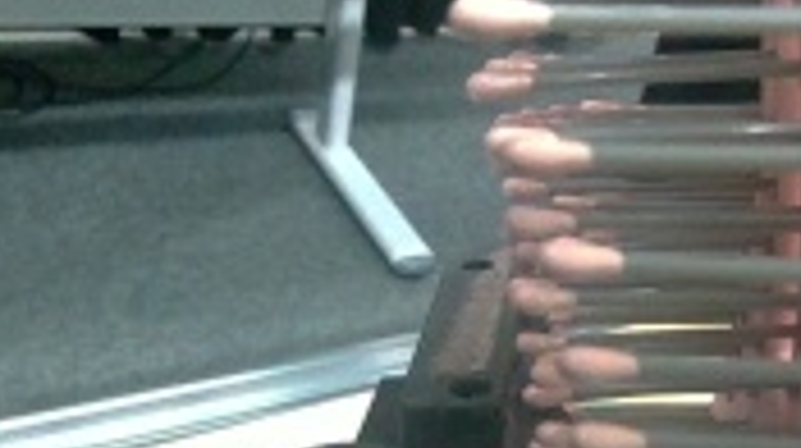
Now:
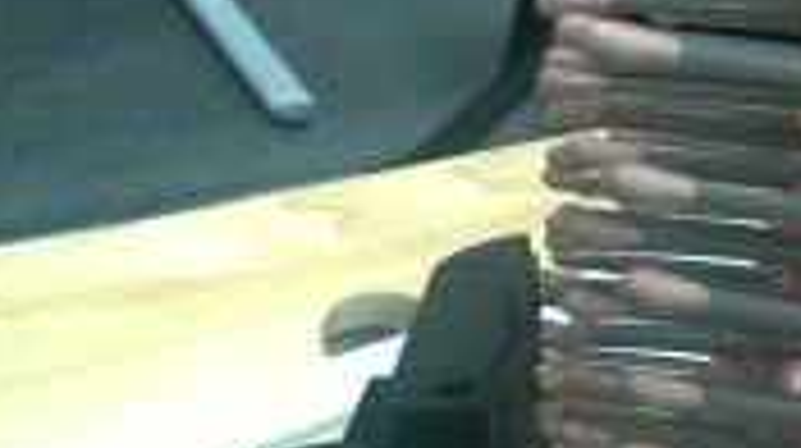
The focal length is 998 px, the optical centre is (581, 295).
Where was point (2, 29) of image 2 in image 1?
[159, 193]
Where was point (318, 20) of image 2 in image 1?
[438, 175]
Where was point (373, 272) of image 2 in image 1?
out of view
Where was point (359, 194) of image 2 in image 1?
hidden
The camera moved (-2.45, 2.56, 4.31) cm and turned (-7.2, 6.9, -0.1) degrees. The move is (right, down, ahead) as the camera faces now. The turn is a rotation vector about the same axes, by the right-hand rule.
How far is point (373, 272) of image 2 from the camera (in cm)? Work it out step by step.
In image 1: out of view, so can't triangulate
Estimated depth ≈ 35.9 cm
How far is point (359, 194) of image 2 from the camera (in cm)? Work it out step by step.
In image 1: hidden, so can't triangulate
Estimated depth ≈ 39.4 cm
